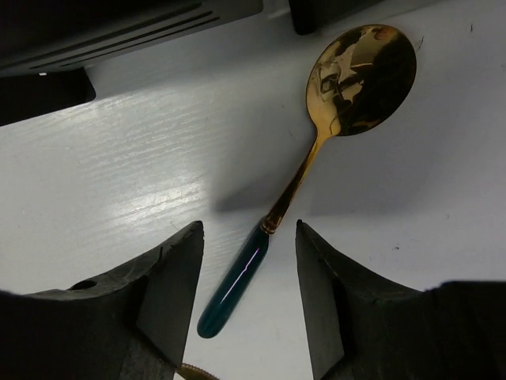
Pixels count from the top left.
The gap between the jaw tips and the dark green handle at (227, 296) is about 5.2 centimetres.
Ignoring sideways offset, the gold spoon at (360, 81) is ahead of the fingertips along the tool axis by 2.7 centimetres.
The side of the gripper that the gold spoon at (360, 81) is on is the right.
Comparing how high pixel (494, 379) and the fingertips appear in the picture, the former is lower.
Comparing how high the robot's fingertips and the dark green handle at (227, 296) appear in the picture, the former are higher.
